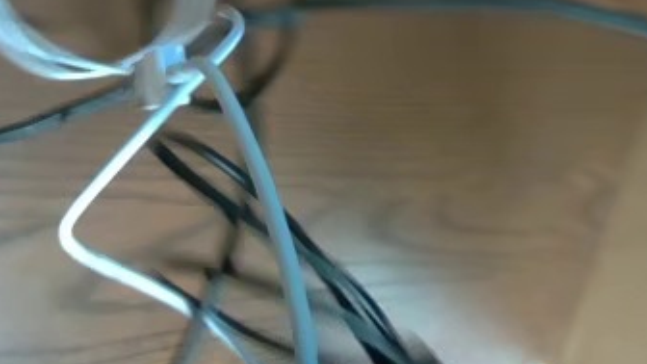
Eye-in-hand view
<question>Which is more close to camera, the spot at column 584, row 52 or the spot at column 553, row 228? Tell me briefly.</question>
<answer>Looks like the spot at column 584, row 52.</answer>
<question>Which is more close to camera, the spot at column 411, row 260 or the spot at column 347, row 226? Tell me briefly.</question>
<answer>Looks like the spot at column 347, row 226.</answer>
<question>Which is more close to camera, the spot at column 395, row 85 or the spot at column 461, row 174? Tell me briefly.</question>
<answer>Looks like the spot at column 395, row 85.</answer>
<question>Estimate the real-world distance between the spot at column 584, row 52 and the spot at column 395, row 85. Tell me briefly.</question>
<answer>~278 millimeters</answer>
